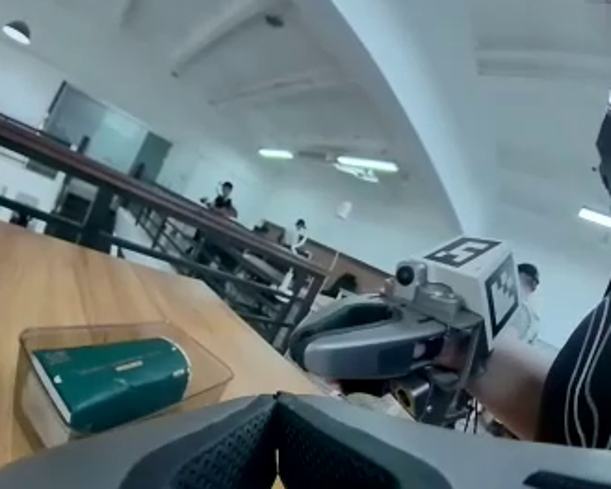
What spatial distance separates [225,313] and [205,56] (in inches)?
199.31

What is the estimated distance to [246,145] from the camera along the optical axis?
245.51 inches

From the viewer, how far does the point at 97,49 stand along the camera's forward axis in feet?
12.34

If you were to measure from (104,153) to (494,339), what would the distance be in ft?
20.60

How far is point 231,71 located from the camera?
441.4 cm

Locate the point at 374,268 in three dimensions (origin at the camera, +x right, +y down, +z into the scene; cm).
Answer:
(129.5, 44.9, 526.0)

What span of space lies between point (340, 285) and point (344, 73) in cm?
375.1

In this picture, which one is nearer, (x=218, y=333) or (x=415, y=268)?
(x=415, y=268)

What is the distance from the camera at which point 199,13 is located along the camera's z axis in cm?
327.9

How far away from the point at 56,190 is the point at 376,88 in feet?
16.58

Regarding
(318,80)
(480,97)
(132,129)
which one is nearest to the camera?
(480,97)

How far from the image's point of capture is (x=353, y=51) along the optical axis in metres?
1.46

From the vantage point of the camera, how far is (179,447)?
6.1 centimetres

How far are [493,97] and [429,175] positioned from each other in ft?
4.81

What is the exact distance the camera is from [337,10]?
1.21 m

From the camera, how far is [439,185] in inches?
102.56

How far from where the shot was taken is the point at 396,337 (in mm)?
173

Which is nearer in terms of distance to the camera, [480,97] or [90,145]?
[480,97]

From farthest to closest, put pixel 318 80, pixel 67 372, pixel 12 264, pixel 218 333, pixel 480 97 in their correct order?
pixel 318 80, pixel 480 97, pixel 218 333, pixel 12 264, pixel 67 372

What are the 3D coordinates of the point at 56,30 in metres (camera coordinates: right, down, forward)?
(-4.257, -3.930, 3.141)

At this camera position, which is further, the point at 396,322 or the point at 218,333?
the point at 218,333

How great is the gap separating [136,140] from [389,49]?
17.228 ft

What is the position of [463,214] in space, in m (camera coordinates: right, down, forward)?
(1.866, -0.355, 3.162)
